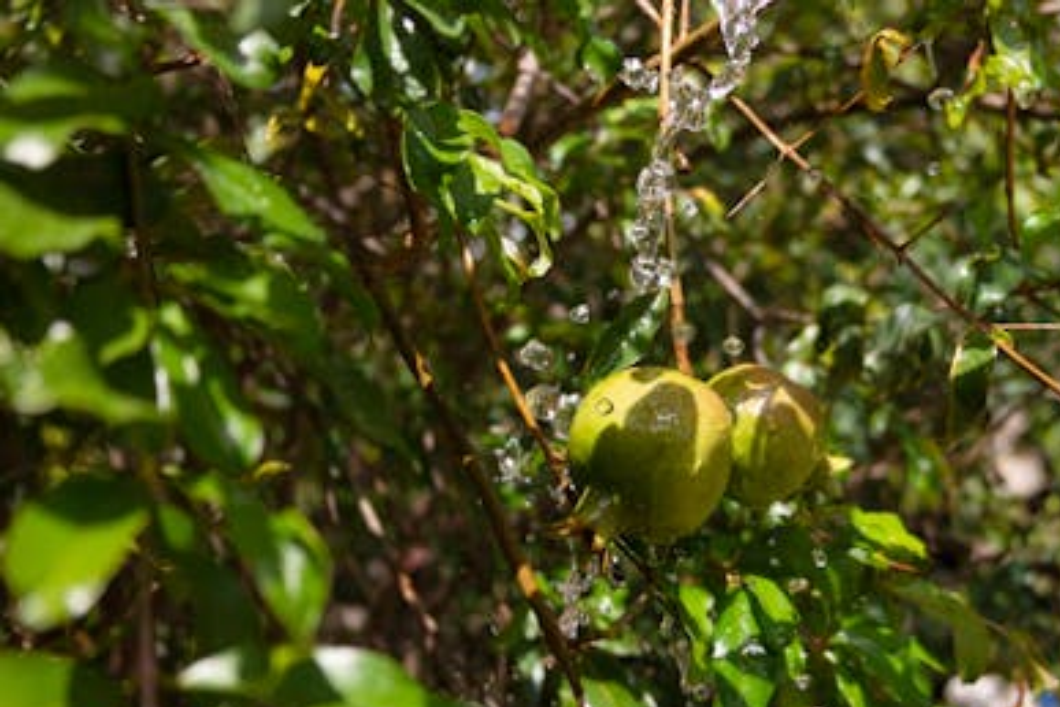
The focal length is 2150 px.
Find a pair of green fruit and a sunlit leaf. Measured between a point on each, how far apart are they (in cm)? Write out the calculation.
Pair of green fruit: pixel (688, 448), depth ≈ 76.0 cm
Sunlit leaf: pixel (204, 395), depth ≈ 59.6 cm
Difference in the image plane ≈ 13.6 cm
Depth difference = 76.0 - 59.6 = 16.4 cm
Straight-line distance = √(difference in the image plane² + depth difference²) = √(13.6² + 16.4²) = 21.3 cm
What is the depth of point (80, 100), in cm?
58.3
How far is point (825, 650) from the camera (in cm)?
83.4
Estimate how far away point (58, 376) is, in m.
0.548
